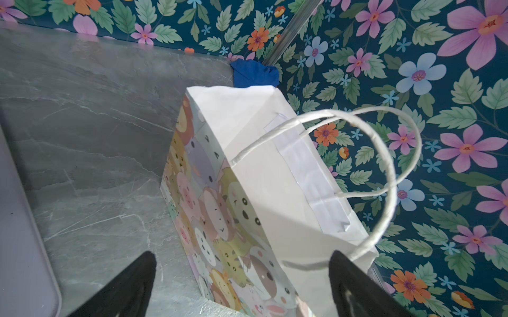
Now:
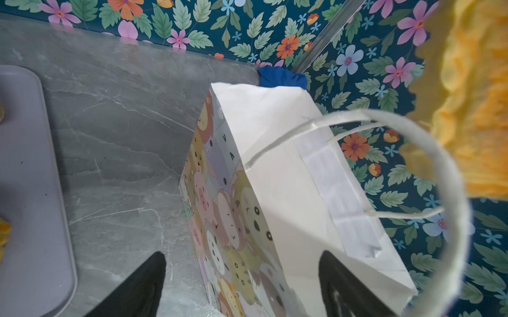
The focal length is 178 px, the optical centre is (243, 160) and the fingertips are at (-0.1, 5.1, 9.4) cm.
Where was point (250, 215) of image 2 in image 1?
[238, 206]
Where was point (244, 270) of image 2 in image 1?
[235, 257]
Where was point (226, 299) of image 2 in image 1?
[219, 288]
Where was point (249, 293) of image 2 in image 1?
[241, 277]
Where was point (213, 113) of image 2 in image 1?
[192, 116]
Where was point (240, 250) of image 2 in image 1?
[229, 241]
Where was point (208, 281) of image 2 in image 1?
[199, 276]
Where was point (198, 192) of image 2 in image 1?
[183, 192]
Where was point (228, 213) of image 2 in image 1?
[216, 208]
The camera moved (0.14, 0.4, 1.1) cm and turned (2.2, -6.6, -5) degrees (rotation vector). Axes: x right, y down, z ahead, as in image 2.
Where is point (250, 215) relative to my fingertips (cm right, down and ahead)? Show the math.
Same point in image 1: (238, 206)
Lens distortion: small
With the camera's turn undone = (238, 206) rotated by (-2.2, 6.6, 5) degrees = (254, 214)
Shift in x = 254 - 250 = 4 px, too small to triangulate
Estimated depth ~ 13.1 cm
Right of the camera ~ 0.5 cm
Down from the camera ~ 3.8 cm
From the fingertips = (right, down, depth) - fingertips = (0.5, 3.8, 13.1) - (-0.1, 5.1, 9.4) = (0.6, -1.3, 3.7) cm
Would closing now pinch that exact spot? no
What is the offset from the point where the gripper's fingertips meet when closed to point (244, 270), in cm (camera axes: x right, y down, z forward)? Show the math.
Same point in image 1: (235, 257)
Lens distortion: small
With the camera's turn undone = (235, 257) rotated by (-2.2, 6.6, 5) degrees = (247, 266)
Shift in y = 266 - 270 = -4 px, too small to triangulate
Estimated depth ~ 15.9 cm
Right of the camera ~ 0.1 cm
Down from the camera ~ 9.3 cm
From the fingertips = (right, down, depth) - fingertips = (0.1, 9.3, 15.9) - (-0.1, 5.1, 9.4) = (0.2, 4.2, 6.5) cm
Would closing now pinch that exact spot? no
